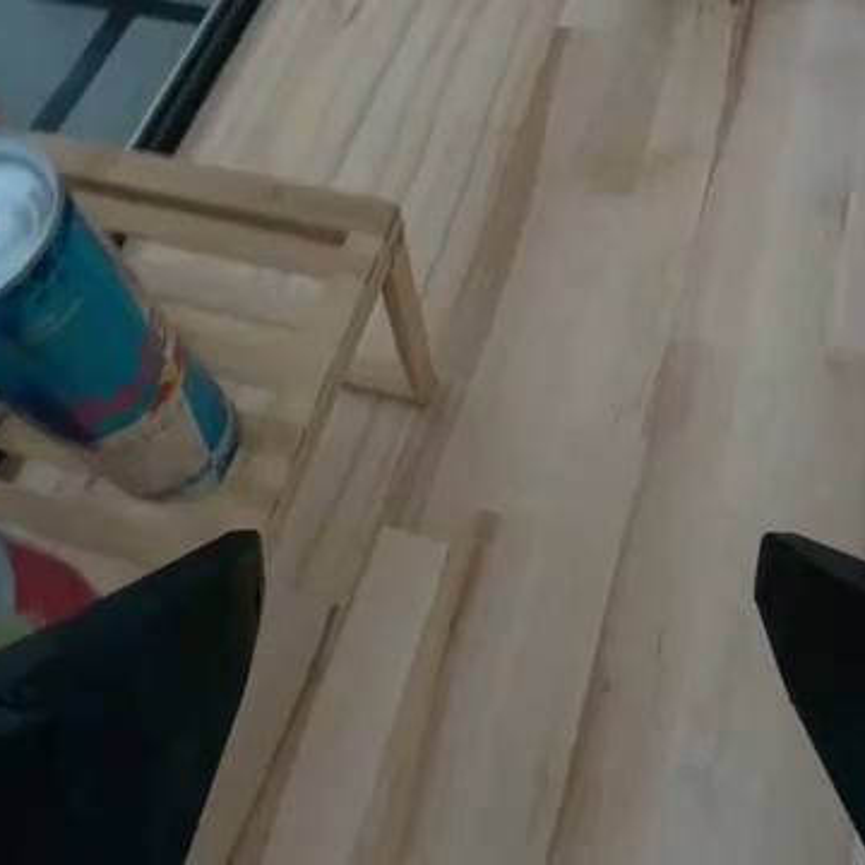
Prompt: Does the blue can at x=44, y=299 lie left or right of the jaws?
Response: left

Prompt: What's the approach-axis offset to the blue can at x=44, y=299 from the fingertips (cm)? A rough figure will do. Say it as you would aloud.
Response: nine centimetres

